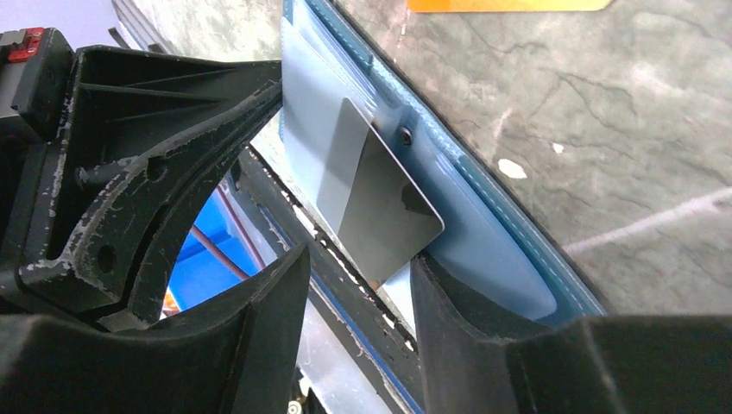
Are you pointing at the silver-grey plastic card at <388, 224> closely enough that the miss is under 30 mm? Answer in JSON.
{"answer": true}
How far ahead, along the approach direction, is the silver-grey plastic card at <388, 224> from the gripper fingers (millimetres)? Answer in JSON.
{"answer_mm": 7}
